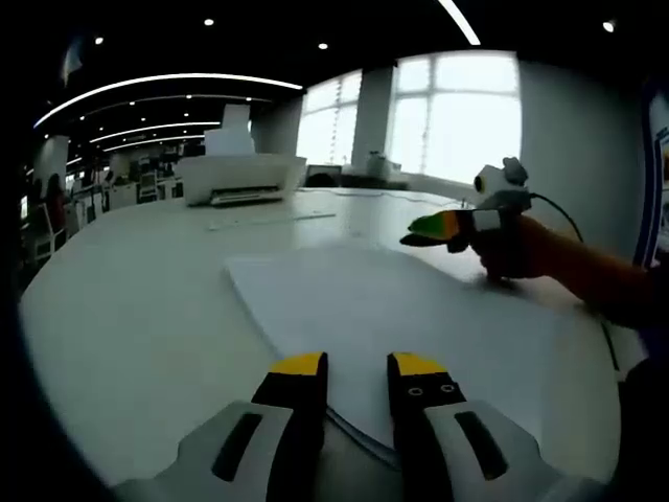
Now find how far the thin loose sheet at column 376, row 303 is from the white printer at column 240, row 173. 0.63 m
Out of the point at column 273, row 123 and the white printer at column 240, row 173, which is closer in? The white printer at column 240, row 173
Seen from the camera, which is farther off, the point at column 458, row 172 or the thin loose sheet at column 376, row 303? The point at column 458, row 172
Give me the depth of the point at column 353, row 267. 0.26 m
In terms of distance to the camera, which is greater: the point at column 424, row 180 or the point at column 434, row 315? The point at column 424, row 180
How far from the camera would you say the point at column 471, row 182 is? 2.11 m
